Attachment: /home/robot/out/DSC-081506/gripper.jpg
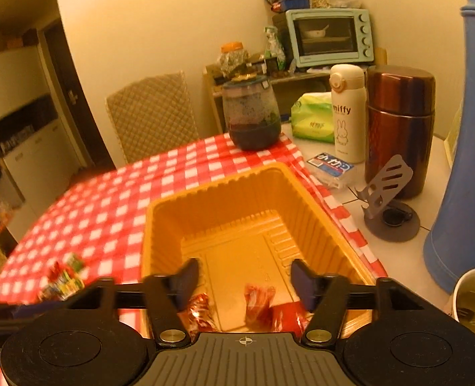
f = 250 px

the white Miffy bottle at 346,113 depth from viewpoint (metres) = 0.391
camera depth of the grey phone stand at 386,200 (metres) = 0.266
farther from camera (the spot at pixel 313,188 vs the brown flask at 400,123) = spot at pixel 313,188
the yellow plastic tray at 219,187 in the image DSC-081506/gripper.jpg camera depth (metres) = 0.361
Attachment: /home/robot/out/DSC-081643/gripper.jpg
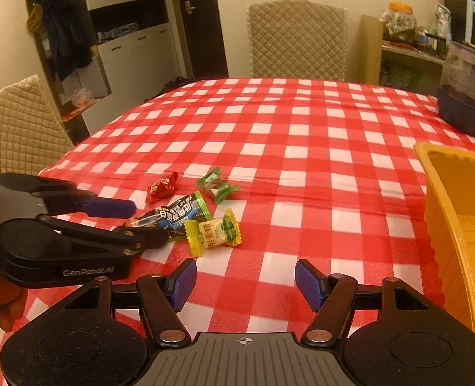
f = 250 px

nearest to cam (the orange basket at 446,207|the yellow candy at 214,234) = orange basket
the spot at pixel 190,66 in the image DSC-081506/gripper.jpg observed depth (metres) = 1.234
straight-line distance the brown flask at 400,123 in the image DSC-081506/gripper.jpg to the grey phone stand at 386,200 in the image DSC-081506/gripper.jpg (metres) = 0.112
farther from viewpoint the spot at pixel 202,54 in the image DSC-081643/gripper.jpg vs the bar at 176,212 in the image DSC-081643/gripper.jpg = spot at pixel 202,54 in the image DSC-081643/gripper.jpg
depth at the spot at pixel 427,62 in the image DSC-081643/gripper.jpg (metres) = 0.844
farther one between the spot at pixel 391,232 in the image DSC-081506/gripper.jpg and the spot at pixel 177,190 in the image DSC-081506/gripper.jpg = spot at pixel 177,190 in the image DSC-081506/gripper.jpg
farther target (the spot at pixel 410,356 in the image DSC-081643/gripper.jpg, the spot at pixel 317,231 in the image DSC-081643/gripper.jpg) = spot at pixel 317,231 in the image DSC-081643/gripper.jpg
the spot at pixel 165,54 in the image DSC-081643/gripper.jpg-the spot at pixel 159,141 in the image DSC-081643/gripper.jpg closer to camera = spot at pixel 159,141 in the image DSC-081643/gripper.jpg
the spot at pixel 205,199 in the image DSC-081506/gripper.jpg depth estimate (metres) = 0.362
